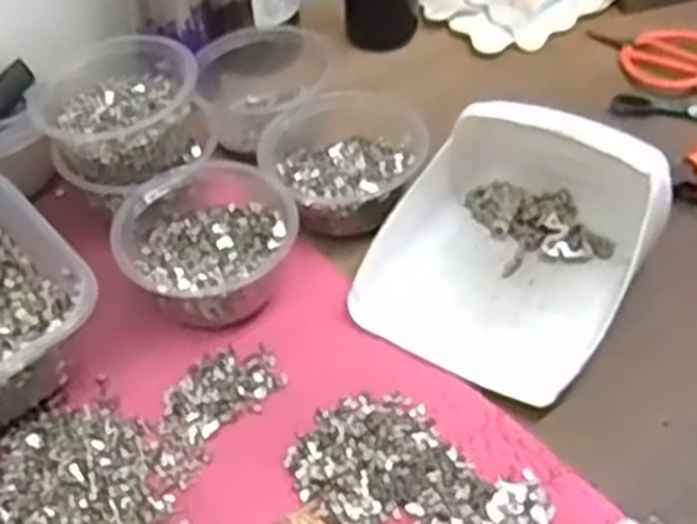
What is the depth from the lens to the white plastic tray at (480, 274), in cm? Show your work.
Edges: (589, 119), (449, 373)
True span parallel to the image plane ≈ 18.4 cm
Apparent span = sqrt((589 - 449)^2 + (373 - 119)^2) = 290 px
Focal length ≈ 920 px
Depth = focal length * true span / apparent span = 920 * 18.4 / 290 = 58.4 cm
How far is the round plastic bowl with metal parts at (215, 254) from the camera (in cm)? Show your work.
Edges: (109, 236), (298, 236)
True span parallel to the image plane ≈ 12.5 cm
Apparent span = 298 - 109 = 189 px
Depth = focal length * true span / apparent span = 920 * 12.5 / 189 = 60.8 cm
